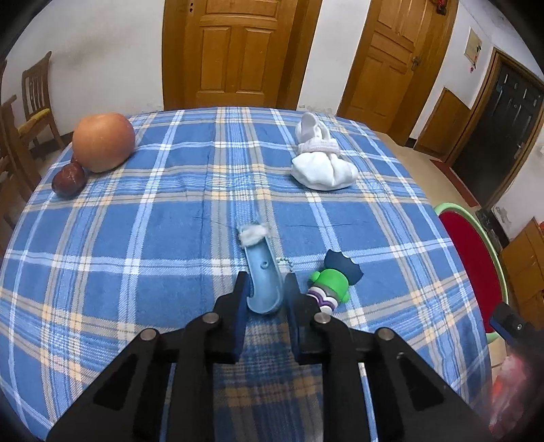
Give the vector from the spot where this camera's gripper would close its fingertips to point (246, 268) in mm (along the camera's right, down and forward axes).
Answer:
(-15, -6, 6)

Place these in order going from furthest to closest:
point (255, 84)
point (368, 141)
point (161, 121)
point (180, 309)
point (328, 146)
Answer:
point (255, 84), point (368, 141), point (161, 121), point (328, 146), point (180, 309)

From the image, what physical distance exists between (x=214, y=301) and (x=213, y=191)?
0.312 feet

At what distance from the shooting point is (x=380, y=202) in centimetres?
20.1

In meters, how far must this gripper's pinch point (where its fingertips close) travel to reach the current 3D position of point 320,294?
0.034

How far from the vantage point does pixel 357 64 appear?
1122 mm

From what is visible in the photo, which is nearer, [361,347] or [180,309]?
[361,347]

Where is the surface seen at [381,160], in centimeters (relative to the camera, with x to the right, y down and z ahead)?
(16.1, -9.2, 26.1)

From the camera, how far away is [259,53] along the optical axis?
3.797 feet

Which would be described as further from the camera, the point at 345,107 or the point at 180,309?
the point at 345,107

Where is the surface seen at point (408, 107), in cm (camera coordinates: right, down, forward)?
(142.7, -120.5, 153.6)

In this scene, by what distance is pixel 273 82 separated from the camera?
4.500 ft

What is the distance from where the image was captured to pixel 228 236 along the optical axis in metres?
0.150

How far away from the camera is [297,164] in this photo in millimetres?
182

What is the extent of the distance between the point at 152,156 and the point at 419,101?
7.599 feet

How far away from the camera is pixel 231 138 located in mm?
234

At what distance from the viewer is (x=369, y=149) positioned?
27.3 centimetres

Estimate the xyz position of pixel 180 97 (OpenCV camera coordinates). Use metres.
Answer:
(-0.687, -0.983, 1.280)

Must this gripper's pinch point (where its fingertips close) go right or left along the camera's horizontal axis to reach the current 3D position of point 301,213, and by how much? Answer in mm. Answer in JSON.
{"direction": "right", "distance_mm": 27}

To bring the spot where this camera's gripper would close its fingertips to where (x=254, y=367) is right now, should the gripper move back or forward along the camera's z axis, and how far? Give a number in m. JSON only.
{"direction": "back", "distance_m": 0.033}

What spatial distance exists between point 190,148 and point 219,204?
95 millimetres

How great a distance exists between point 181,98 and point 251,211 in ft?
5.445

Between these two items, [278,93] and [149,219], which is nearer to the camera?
[149,219]

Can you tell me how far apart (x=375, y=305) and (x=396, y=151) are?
2073mm

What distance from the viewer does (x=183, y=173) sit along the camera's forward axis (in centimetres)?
18.4

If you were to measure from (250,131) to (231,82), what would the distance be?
148.0 cm

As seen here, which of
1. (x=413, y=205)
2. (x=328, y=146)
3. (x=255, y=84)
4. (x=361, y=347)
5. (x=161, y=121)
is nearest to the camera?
(x=361, y=347)
